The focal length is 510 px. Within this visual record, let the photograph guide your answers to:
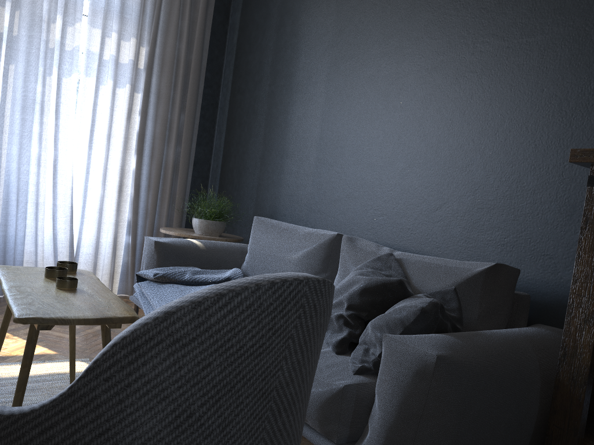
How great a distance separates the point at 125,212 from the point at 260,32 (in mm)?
1752

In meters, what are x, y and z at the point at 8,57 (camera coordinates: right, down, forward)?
(-1.92, -1.16, 3.42)

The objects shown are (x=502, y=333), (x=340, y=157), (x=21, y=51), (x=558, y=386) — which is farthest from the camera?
(x=21, y=51)

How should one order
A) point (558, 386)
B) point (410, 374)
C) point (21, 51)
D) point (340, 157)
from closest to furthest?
point (410, 374) → point (558, 386) → point (340, 157) → point (21, 51)

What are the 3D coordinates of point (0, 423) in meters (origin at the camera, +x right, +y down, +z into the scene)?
(-0.39, 0.25, 0.68)

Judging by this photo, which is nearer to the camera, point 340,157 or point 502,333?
point 502,333

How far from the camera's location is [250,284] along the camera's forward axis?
67 centimetres

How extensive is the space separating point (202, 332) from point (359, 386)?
3.22ft

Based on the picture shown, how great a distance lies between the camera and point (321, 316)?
0.80m

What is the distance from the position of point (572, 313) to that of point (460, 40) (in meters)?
1.47

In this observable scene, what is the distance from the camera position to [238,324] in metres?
0.67

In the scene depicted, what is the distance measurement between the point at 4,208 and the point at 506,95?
3.20 metres

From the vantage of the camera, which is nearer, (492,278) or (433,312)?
(433,312)

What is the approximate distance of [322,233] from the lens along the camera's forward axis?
8.71 feet

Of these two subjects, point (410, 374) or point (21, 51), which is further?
point (21, 51)

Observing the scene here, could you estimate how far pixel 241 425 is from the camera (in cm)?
73

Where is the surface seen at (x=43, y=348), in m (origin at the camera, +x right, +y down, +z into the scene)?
(-1.30, 0.60, 2.64)

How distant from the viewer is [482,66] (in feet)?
7.50

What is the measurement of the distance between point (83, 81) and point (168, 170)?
0.88m

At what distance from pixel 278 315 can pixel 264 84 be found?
3.43m

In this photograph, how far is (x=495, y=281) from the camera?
1.85m

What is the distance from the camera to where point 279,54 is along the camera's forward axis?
374 cm

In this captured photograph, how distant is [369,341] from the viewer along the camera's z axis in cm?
164
